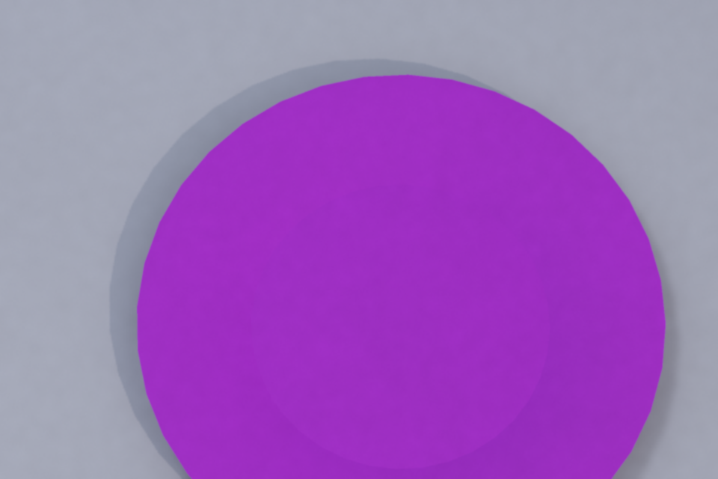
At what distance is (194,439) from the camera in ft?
2.668

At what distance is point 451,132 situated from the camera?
33.87 inches

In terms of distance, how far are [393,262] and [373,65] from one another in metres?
0.090

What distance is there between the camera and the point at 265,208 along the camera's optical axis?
85.1 cm

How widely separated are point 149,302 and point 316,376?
2.87 inches

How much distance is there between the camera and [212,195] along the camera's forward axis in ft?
2.787

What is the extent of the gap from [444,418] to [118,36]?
217mm

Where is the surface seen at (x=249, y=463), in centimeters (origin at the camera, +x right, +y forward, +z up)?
(-4.2, 81.2, -8.7)

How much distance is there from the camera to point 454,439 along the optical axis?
0.822m

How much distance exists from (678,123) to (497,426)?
0.153m

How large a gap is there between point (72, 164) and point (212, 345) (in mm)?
102

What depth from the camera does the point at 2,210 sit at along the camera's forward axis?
0.861 m

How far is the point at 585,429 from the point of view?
81.6 cm

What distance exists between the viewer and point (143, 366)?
2.699 feet

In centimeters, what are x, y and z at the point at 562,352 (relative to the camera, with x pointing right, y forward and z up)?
(8.1, 83.2, -4.5)

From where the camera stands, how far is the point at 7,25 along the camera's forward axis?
0.891 metres

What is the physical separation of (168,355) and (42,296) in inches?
2.44

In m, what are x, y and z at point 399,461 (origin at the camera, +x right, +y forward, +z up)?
(0.016, 0.819, -0.087)
